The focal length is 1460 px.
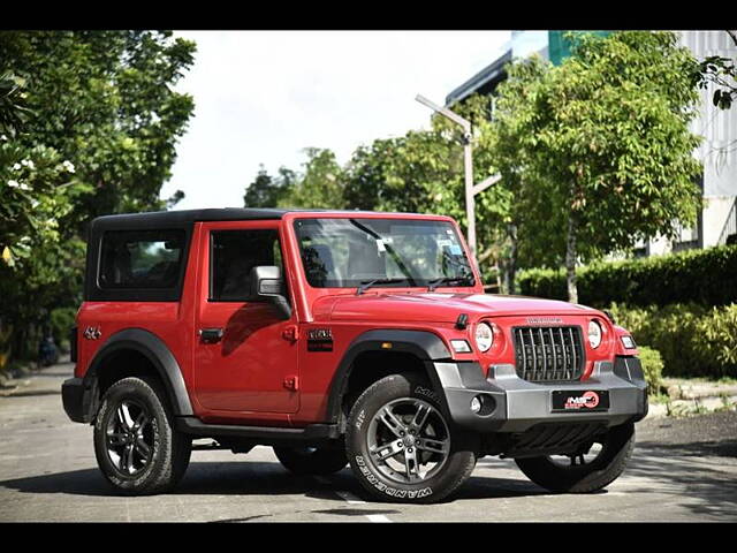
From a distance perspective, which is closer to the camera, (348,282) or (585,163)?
(348,282)

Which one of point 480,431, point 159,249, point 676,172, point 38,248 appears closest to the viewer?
point 480,431

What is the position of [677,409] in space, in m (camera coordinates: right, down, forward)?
(4.21, 1.81, 19.94)

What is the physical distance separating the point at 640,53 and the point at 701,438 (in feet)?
40.4

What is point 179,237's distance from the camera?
11945 mm

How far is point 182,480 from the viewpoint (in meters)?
13.0

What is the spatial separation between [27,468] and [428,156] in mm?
33824

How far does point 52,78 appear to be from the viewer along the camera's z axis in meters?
35.6

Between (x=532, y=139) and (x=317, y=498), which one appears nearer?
(x=317, y=498)

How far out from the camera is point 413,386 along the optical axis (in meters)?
10.2

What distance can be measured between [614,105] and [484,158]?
17.8 meters

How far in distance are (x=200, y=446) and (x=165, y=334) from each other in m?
0.96

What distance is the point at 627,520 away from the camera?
30.5ft

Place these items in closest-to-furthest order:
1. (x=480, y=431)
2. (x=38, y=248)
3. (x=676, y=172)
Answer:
(x=480, y=431) → (x=676, y=172) → (x=38, y=248)

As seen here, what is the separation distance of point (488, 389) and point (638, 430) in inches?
339

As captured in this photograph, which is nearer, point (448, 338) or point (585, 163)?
point (448, 338)

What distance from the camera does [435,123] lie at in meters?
48.8

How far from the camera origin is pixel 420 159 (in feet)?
159

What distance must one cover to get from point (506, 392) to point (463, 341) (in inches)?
17.8

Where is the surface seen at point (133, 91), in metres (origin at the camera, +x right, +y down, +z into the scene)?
(-6.37, -5.00, 39.59)

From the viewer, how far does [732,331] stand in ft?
78.9

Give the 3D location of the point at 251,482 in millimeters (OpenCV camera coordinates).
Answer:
(-1017, 1789, 12742)

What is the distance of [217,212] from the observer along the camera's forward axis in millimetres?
11742
